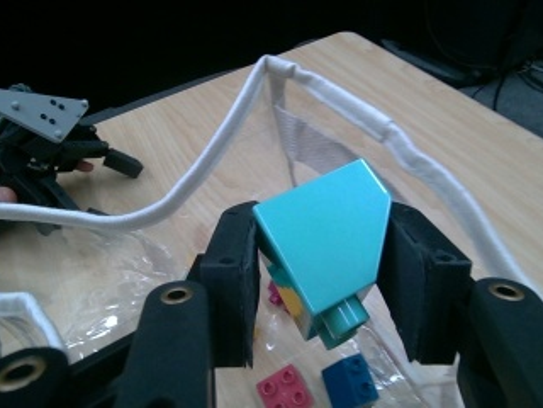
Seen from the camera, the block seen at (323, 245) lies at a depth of 9.0 centimeters.
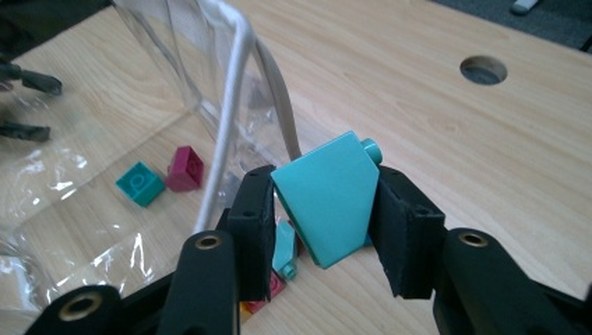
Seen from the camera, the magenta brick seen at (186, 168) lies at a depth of 28.5 centimeters.
